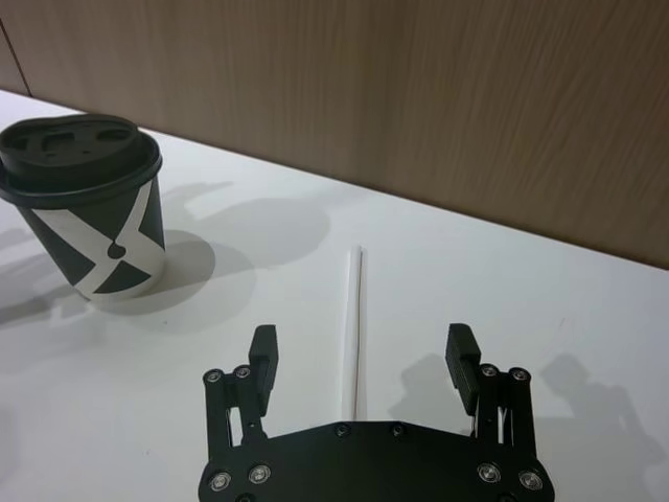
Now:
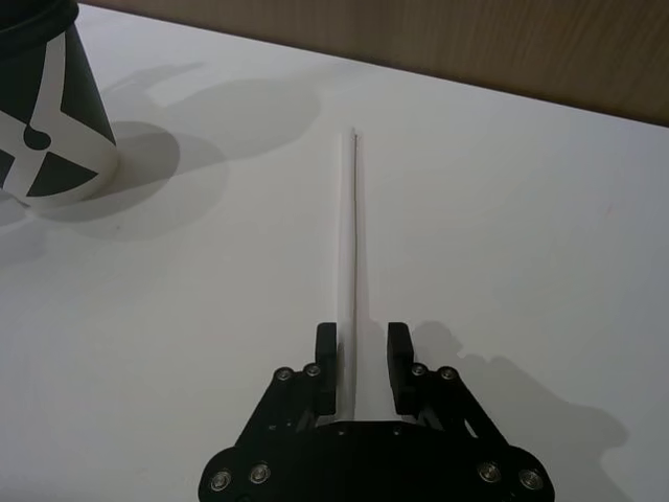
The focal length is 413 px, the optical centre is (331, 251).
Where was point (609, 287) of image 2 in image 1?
[563, 384]
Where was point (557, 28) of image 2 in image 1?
[515, 176]
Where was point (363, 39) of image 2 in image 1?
[364, 170]
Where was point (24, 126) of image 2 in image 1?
[111, 242]
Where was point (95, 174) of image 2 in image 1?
[149, 276]
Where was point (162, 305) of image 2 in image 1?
[201, 390]
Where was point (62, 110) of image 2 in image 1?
[139, 230]
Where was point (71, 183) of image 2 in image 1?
[130, 283]
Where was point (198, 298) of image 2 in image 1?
hidden
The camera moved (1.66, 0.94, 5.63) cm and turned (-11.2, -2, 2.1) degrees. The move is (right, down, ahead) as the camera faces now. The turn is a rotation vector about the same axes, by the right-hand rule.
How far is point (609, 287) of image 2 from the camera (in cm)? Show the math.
In image 1: (563, 384)
Lens distortion: small
With the camera's turn undone = (563, 384) rotated by (11.2, 2, -2.1) degrees = (576, 292)
Parallax in x = 576 − 609 = -33 px
Pixels from centre = 576 − 331 = 245 px
Depth = (focal length × move right − pixels from centre × move ahead) ÷ parallax = (413 × 1.66 − 245 × 5.63) ÷ (-33) = (685.58 − 1379.35) ÷ (-33) = -693.77 ÷ (-33) = 21.0 cm
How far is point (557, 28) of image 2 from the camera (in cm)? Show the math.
In image 1: (515, 176)
Lens distortion: small
With the camera's turn undone = (515, 176) rotated by (11.2, 2, -2.1) degrees = (540, 79)
Parallax in y = 79 − 28 = 51 px
Pixels from centre = 79 − 251 = -172 px
Depth = (focal length × move down − pixels from centre × move ahead) ÷ parallax = (413 × 0.94 − (-172) × 5.63) ÷ 51 = (388.22 − (-968.36)) ÷ 51 = 1356.58 ÷ 51 = 26.6 cm
